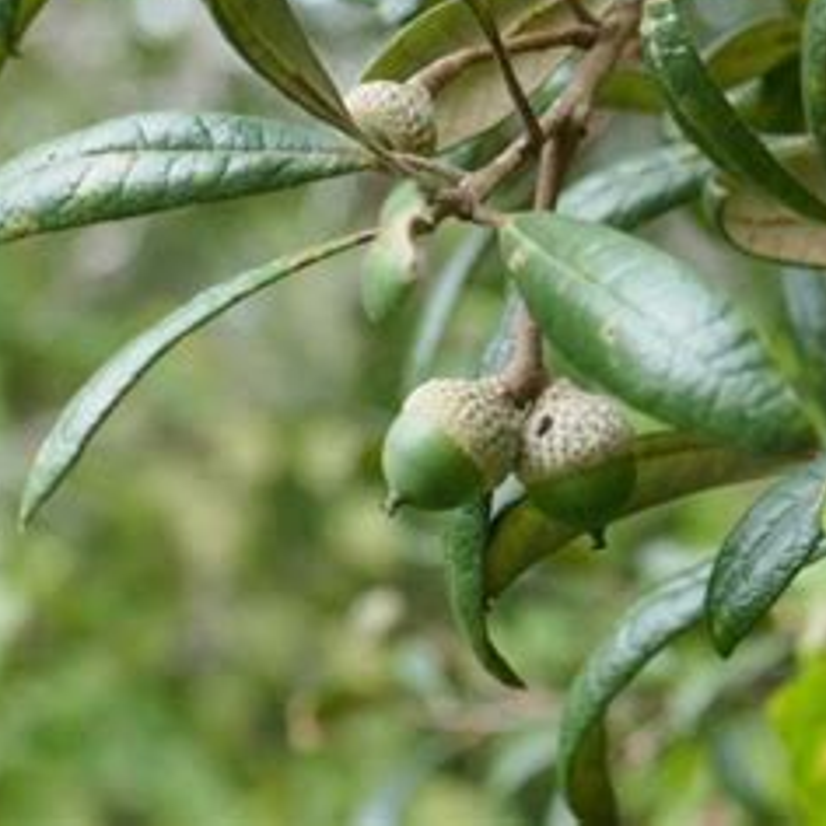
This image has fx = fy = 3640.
So how far away from us is the green leaf at (148, 173) in this picture?
(A) 71.0 centimeters
(B) 113.5 centimeters
(C) 181.6 centimeters
(D) 44.4 centimeters

D

Tell me how far into the scene the acorn cluster sits, measured from the camera.
(A) 43.5 centimeters
(B) 252.2 centimeters
(C) 78.2 centimeters
(D) 140.4 centimeters

A

does the acorn at (579, 456) exceed 98 centimeters in distance from the camera
(A) Yes
(B) No

B

What's the range from the camera to pixel (190, 152)?
(A) 44.5 centimeters
(B) 95.8 centimeters

A

What's the length of the vector from the acorn at (579, 456) to the green leaf at (148, 173)?
(A) 6.4 centimeters
(B) 4.3 centimeters

A

Report the depth value at pixel (565, 302).
(A) 42.7 centimeters
(B) 87.0 centimeters

A

Based on this photo, what's the distance between pixel (421, 484) and the acorn cluster at (505, 442)?

1.2 centimeters.

quick q: pixel (467, 558) under 19 centimeters from the cam?
(A) No
(B) Yes

A

